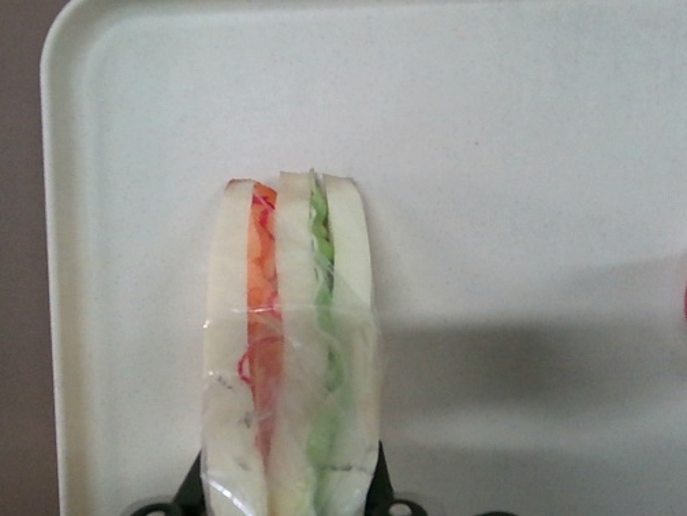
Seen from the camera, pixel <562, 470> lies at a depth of 18.7 cm.
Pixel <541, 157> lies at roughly 18.5 cm from the camera.
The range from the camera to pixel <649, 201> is 18.4 cm.
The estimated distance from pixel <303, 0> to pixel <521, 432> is 17.1 cm.
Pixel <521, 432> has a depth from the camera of 18.7 cm.
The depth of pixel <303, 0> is 18.8 cm.
